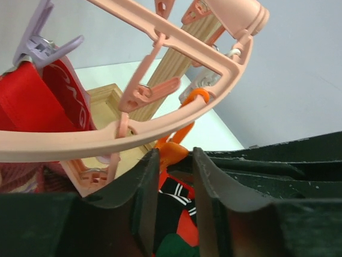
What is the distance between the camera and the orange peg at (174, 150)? 0.154 meters
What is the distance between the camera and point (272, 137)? 0.757 meters
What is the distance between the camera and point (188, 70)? 0.886 meters
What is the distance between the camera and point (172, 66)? 0.419 meters
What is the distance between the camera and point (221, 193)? 0.081 meters
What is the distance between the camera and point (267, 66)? 0.705 meters
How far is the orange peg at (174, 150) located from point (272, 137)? 0.686 meters
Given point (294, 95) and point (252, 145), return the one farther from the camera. point (252, 145)
